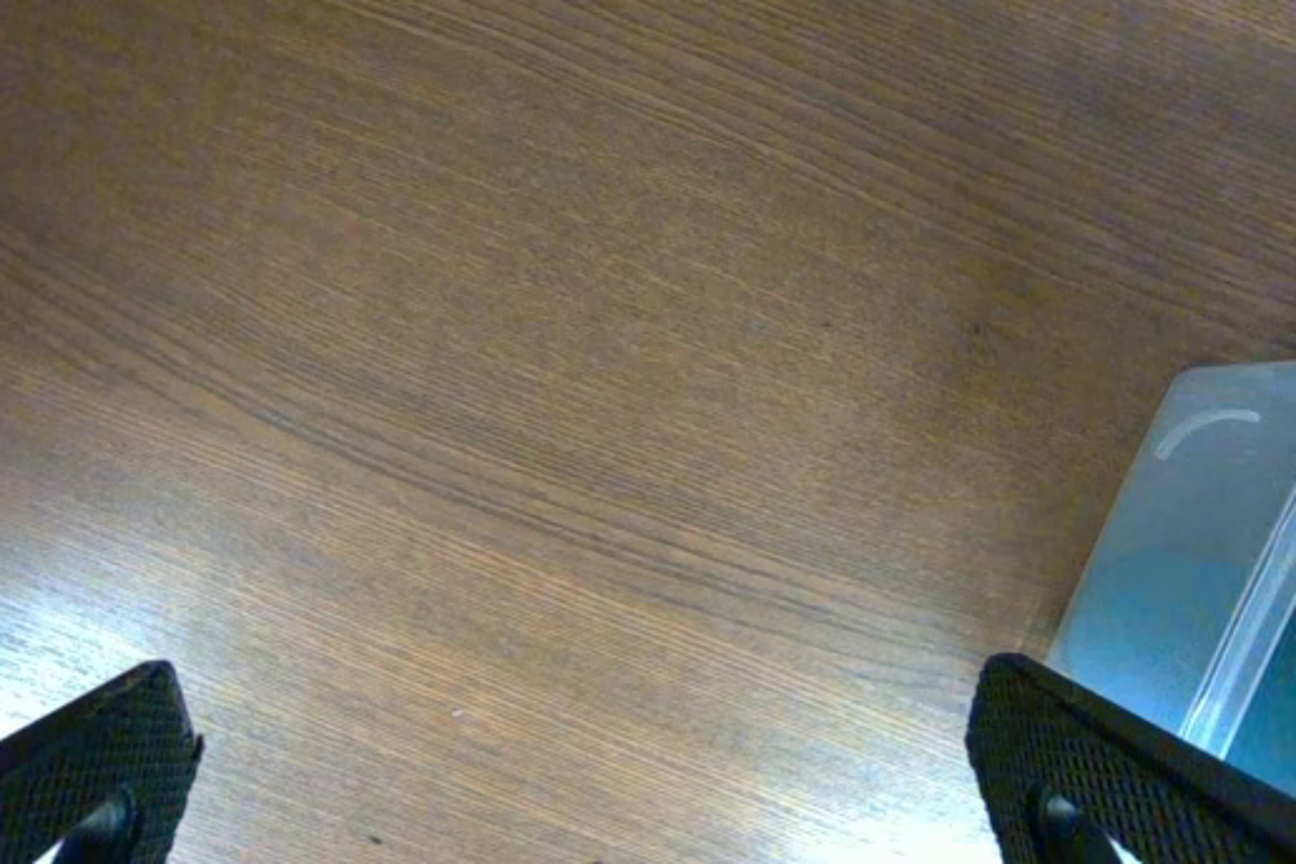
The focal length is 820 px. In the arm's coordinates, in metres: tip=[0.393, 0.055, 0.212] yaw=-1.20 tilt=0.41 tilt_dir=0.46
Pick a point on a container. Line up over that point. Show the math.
Container: at (1226, 624)
Going straight down, the gripper lands at: (609, 475)
Gap right in the picture ≈ 0.161 m
Gap up in the picture ≈ -0.024 m
Picture right, in the arm's axes = (cos(yaw), sin(yaw)) = (cos(-1.20), sin(-1.20)) = (0.362, -0.932)
Picture up, in the arm's axes = (-sin(yaw), cos(yaw)) = (0.932, 0.362)
Move = gap right × picture right + gap up × picture up = 0.161 × (0.362, -0.932) + (-0.024) × (0.932, 0.362) = (0.036, -0.159) m
Target = tip + move = (0.393, 0.055) + (0.036, -0.159) = (0.429, -0.104) m
Length of the move = √(0.036² + (-0.159)²) = 0.163 m
Already lined up (within 0.02 m)? 0.163 ≥ 0.02, so no
